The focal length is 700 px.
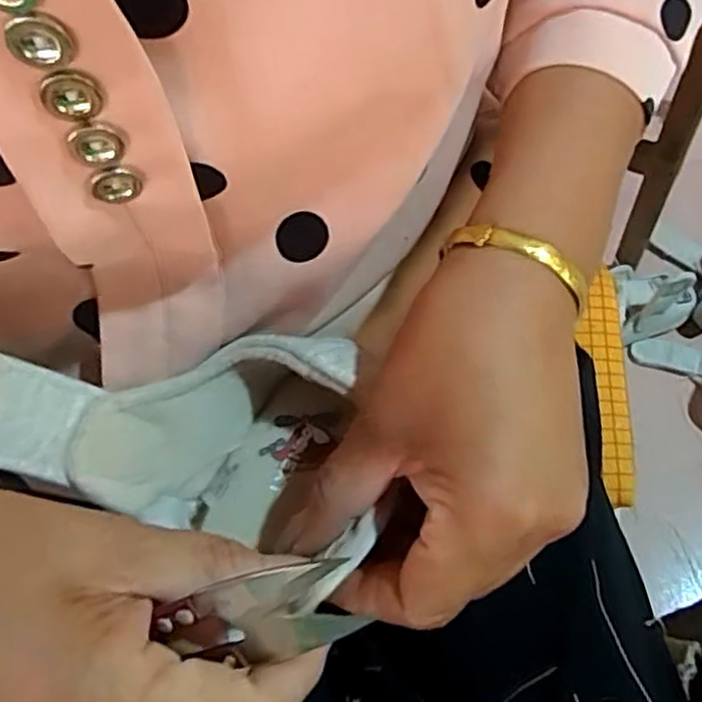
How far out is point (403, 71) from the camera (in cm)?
17.5

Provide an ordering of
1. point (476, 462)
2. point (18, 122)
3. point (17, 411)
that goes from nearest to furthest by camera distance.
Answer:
1. point (18, 122)
2. point (476, 462)
3. point (17, 411)

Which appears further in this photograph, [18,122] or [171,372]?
[171,372]

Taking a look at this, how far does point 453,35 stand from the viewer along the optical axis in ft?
0.561

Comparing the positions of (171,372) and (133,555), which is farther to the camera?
(171,372)

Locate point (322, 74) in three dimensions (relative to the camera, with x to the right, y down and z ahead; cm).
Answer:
(-0.6, -6.9, 17.3)

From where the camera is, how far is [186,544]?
0.205m

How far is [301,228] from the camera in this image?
227mm

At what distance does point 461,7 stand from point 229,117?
0.064 m

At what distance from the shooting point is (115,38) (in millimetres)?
149

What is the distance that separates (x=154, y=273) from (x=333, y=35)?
10.4 cm

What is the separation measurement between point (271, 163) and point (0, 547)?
117 mm

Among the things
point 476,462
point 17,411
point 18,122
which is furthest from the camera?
point 17,411

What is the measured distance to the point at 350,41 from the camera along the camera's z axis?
0.168 m

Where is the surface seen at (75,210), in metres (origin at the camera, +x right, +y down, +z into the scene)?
(-0.069, -0.036, 0.186)

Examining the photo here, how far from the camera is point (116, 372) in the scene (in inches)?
9.85

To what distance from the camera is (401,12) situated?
0.538 ft

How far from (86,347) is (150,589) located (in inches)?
3.90

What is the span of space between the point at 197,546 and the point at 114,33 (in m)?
0.133

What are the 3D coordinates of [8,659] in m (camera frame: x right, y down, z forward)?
(-0.076, 0.069, 0.173)

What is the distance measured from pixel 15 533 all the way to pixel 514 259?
15.2 centimetres

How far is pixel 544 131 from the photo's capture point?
0.724ft

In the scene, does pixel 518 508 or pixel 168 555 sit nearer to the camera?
pixel 518 508
